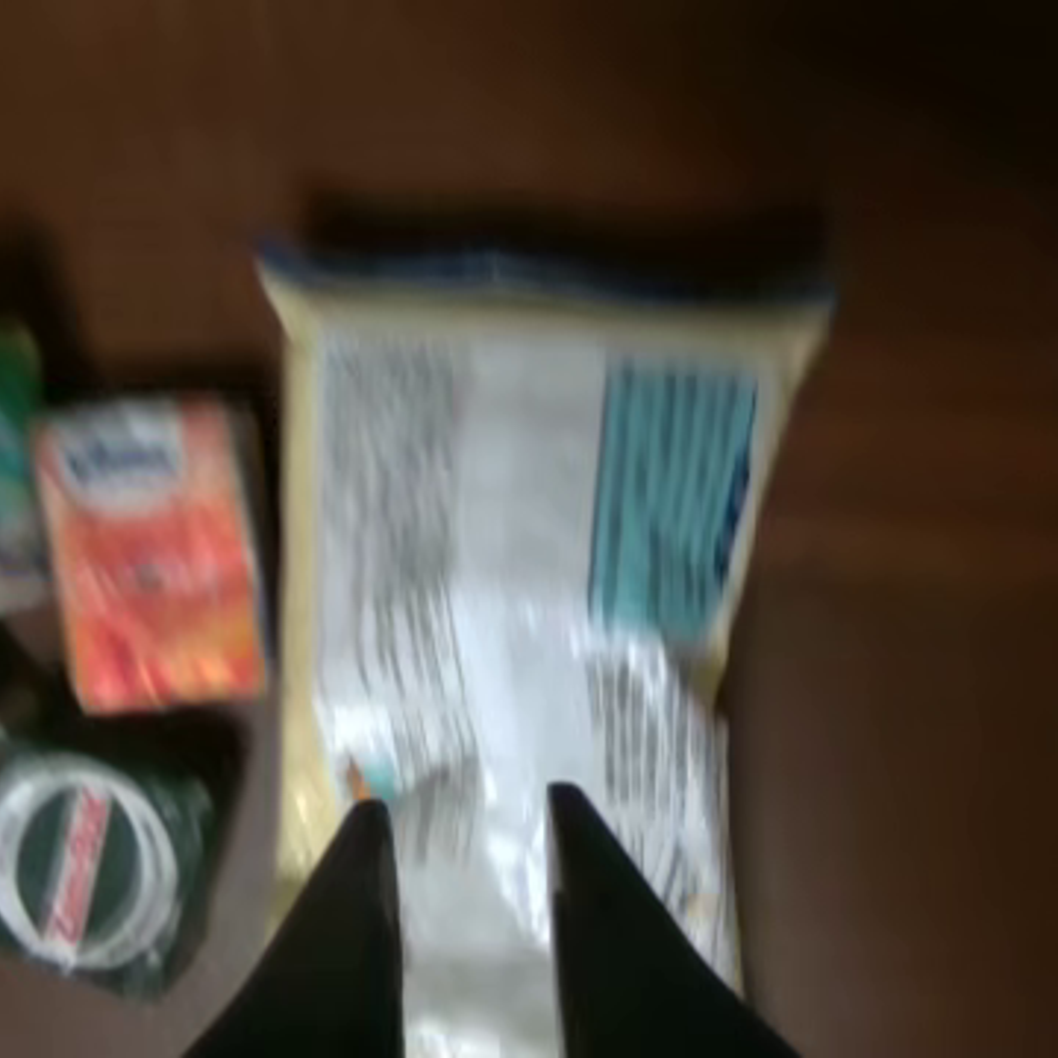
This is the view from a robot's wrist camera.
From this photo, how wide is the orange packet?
2.0 inches

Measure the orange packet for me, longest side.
3.0 inches

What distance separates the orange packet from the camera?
9.3 inches

